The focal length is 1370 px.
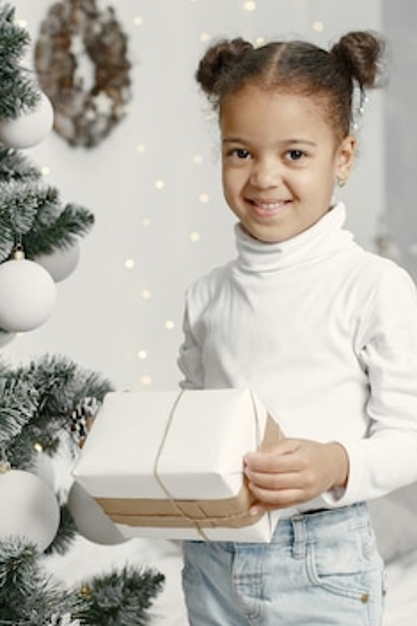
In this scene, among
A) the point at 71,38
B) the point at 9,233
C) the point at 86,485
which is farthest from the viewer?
the point at 71,38

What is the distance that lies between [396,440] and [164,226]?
161cm

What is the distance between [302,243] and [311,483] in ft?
0.96

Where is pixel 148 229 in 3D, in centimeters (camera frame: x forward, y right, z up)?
(292, -13, 18)

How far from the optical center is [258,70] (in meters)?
1.48

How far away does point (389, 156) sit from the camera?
429 centimetres

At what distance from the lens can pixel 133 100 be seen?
114 inches

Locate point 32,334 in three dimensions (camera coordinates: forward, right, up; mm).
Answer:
(2614, -336, -41)

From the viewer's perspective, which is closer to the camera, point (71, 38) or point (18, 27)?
point (18, 27)

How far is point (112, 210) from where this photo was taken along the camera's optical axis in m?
2.83

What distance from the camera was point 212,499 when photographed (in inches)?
50.7

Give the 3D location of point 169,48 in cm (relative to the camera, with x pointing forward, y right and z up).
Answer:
(298, -8, 57)

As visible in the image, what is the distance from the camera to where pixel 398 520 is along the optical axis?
8.38ft

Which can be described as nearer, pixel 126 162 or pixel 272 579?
pixel 272 579

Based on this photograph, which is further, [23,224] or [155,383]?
[155,383]

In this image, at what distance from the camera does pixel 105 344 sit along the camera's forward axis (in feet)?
9.20

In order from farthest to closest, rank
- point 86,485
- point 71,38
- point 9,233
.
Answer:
point 71,38 → point 9,233 → point 86,485

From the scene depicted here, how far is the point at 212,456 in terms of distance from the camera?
49.9 inches

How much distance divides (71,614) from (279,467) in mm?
412

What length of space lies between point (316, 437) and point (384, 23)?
3.00m

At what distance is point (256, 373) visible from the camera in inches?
58.6

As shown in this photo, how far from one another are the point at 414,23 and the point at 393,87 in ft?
0.66

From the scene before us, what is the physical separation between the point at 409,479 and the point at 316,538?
0.12 metres
